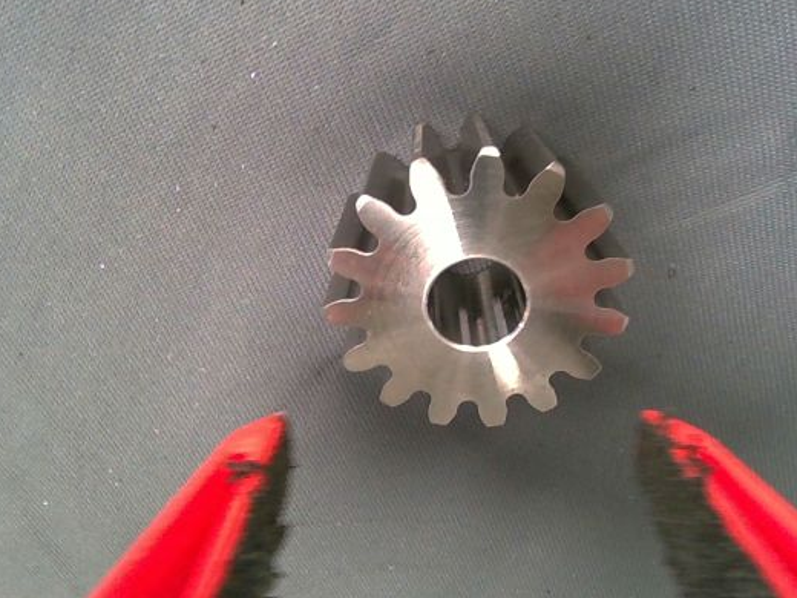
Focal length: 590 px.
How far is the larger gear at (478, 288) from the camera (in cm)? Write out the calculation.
Physical span ≈ 4.7 cm
Endpoints: (368, 182), (568, 374)
Span in the image = sqrt((568 - 368)^2 + (374 - 182)^2) = 277 px
Distance = focal length * physical span / span in the image = 590 * 4.7 / 277 = 10.0 cm
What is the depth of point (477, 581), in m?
0.167
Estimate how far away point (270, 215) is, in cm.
12.2
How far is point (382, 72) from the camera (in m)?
0.110
